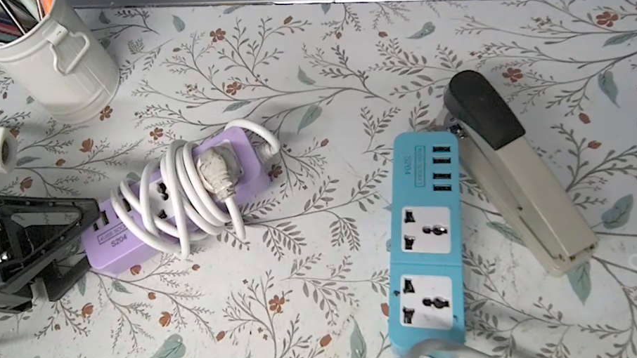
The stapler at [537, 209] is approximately 4.8 centimeters in width.
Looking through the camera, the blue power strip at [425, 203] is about 35.0 centimeters away.
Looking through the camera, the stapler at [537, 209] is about 31.9 centimeters away.
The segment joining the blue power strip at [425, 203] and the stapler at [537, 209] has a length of 7.4 centimeters.
